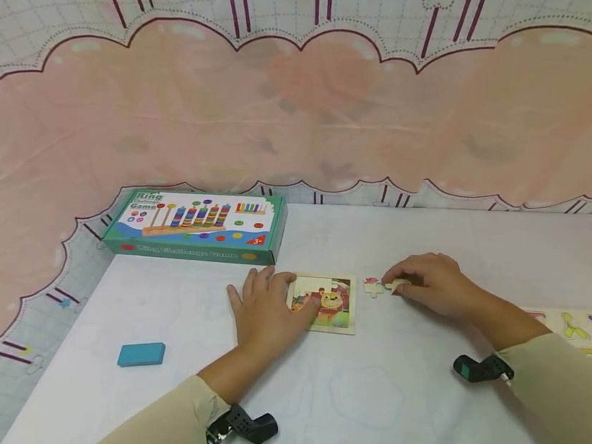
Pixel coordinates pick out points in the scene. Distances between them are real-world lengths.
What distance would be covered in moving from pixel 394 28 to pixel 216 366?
50.0cm

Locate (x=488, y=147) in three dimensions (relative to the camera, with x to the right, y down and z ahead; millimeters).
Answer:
(304, -129, 544)

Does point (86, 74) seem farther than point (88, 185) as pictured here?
No

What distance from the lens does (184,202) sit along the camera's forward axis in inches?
25.75

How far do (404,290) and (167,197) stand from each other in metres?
0.471

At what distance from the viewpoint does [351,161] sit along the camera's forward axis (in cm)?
59.7

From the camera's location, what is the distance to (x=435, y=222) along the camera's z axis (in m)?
0.652

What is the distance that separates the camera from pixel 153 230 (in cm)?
61.2

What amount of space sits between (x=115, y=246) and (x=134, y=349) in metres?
0.220

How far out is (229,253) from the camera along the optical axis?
0.593m

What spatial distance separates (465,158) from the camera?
572mm

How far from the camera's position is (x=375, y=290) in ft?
1.831

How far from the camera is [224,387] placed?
1.359ft

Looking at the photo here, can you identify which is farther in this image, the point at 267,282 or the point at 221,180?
the point at 221,180

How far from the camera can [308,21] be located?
1.361 ft

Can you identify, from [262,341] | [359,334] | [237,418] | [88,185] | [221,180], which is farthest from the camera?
[221,180]

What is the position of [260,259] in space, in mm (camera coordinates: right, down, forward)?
(-62, 72, 595)

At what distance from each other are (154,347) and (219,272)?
162mm

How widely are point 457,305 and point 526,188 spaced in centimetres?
31.4

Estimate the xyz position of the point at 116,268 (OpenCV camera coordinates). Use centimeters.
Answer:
(-32.7, 9.4, 62.9)

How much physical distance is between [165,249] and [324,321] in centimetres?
30.7

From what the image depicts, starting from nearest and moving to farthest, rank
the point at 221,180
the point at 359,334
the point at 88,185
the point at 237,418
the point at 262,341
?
the point at 237,418 → the point at 262,341 → the point at 359,334 → the point at 88,185 → the point at 221,180

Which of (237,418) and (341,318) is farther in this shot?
(341,318)
